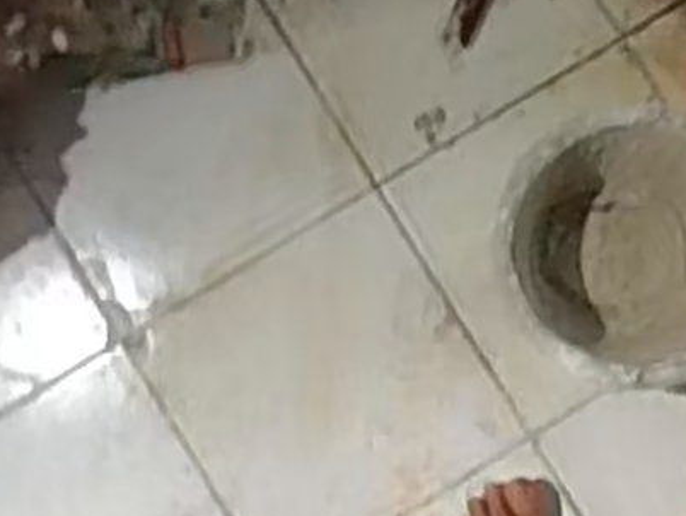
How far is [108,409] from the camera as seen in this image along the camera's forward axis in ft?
4.61

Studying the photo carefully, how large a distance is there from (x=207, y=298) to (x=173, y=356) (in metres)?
0.07

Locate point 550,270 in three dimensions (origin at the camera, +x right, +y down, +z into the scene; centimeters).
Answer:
(21.0, 1.3, 137.0)

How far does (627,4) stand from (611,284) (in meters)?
0.29

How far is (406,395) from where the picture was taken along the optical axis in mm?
1387

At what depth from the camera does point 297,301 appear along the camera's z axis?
1416 millimetres

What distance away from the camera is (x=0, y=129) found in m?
1.40

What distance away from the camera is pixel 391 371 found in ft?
4.57

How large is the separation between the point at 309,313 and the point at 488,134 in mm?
261

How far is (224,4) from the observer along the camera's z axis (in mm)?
1416

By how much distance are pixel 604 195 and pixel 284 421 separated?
1.312ft

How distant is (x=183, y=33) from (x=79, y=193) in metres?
0.20

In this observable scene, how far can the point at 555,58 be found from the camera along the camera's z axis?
1408mm

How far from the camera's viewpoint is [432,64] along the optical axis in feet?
4.62

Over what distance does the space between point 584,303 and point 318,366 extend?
0.28 meters

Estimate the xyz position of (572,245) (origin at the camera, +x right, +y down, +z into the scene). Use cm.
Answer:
(23.3, -1.3, 137.5)

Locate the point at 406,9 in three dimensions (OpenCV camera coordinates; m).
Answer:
(0.066, -0.257, 1.414)

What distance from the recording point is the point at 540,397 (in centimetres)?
137.1
